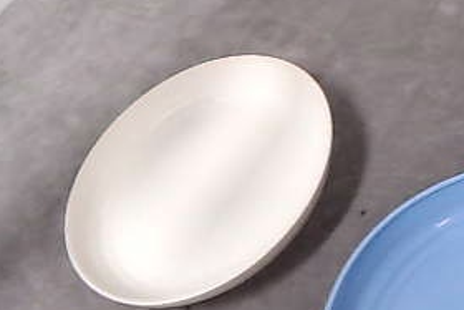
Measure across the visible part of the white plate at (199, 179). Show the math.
Real size ~ 19.6 cm
Opposite edges: (93, 290), (309, 74)
Size in the image = sqrt((309 - 93)**2 + (290 - 74)**2) = 305 px
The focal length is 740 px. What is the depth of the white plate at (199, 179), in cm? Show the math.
Distance from the camera = focal length * real size / size in the image = 740 * 19.6 / 305 = 47.6 cm
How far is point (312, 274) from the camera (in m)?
0.427
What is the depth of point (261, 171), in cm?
48.5
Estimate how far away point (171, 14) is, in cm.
68.1
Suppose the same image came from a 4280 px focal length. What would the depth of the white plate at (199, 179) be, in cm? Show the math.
Distance from the camera = focal length * real size / size in the image = 4280 * 19.6 / 305 = 275.0 cm
